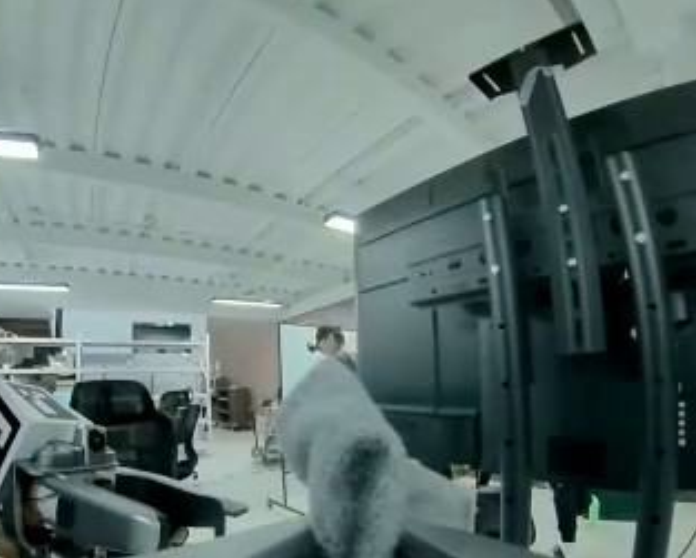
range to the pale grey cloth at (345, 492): 7.3 centimeters.
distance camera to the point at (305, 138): 251.0 centimeters.
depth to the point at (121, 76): 172.7 centimeters.
